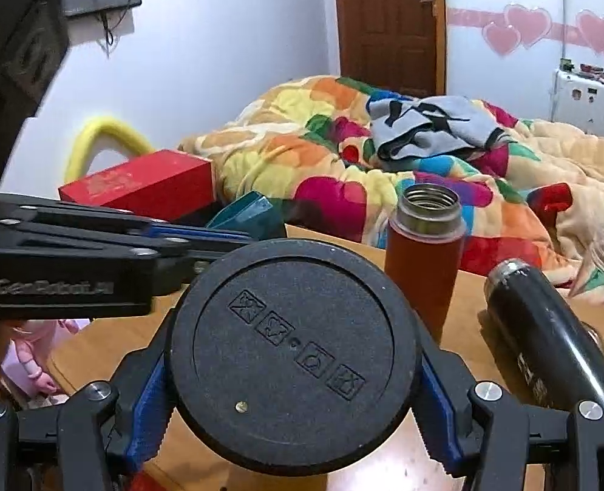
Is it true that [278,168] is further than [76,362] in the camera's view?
Yes

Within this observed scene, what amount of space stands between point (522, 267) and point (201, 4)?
1847 millimetres

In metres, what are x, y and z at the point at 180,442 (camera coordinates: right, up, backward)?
(-0.087, -0.145, -0.237)

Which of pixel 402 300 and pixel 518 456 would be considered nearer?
pixel 518 456

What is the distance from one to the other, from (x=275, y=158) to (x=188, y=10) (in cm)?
130.9

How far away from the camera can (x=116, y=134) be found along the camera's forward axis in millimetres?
1325

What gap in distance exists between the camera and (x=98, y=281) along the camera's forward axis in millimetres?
86

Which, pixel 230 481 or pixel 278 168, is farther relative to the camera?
pixel 278 168

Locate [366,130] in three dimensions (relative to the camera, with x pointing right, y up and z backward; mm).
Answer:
(193, 339, -1070)

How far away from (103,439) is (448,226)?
241 mm

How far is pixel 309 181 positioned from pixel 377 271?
572 mm

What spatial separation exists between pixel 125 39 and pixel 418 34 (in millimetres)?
2060

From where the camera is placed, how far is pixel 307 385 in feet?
0.272

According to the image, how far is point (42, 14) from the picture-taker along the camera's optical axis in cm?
8.5

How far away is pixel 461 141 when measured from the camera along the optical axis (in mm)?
764

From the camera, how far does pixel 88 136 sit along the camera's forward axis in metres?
1.209

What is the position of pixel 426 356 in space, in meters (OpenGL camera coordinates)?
(0.033, -0.029, -0.092)

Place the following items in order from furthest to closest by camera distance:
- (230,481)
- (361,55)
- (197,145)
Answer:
(361,55)
(197,145)
(230,481)

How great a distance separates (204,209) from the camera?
75.0 cm

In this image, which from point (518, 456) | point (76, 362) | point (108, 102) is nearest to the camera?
point (518, 456)

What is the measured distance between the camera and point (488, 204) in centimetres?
56.6

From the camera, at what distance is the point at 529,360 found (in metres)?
0.239

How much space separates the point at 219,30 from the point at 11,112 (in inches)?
76.30
